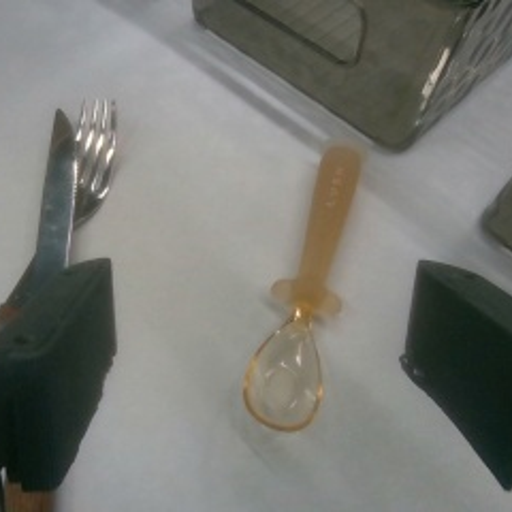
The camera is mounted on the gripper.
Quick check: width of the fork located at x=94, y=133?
1.8 cm
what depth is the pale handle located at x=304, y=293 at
18.0 cm
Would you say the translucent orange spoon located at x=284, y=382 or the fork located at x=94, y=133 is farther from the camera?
the fork
